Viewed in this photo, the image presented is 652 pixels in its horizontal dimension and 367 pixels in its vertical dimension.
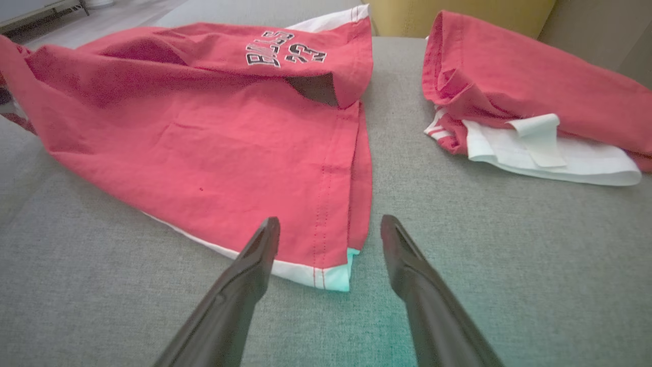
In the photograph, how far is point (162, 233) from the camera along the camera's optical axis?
14.9 centimetres

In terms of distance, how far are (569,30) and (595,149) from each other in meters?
0.47

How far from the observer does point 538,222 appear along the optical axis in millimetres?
154

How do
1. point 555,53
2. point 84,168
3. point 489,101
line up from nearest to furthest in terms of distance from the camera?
1. point 84,168
2. point 489,101
3. point 555,53

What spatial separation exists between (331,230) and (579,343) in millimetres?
137

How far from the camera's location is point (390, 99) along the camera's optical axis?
0.23m

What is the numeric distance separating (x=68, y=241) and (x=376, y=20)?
2.414 feet

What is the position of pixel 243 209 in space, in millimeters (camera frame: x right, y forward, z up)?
(-50, 150, -3)

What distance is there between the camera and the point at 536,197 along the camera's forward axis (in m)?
0.17

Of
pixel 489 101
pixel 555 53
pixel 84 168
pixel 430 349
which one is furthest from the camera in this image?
pixel 555 53

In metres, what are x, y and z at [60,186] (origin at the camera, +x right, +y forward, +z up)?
(-0.186, 0.168, 0.012)

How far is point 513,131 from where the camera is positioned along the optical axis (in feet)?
0.60

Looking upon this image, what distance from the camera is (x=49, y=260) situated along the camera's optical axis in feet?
0.46

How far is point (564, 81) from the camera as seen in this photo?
19.1 cm

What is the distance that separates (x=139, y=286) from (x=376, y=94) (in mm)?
232

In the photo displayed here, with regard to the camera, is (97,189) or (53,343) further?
(97,189)

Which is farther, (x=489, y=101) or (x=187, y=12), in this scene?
(x=187, y=12)

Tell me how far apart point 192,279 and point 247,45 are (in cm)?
17.4

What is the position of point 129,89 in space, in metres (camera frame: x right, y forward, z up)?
(-0.151, 0.187, 0.088)

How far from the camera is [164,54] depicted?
185mm

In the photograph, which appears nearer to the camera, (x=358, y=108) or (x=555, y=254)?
(x=555, y=254)

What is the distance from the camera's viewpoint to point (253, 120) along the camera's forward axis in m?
0.19

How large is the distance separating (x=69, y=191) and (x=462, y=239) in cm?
26.0
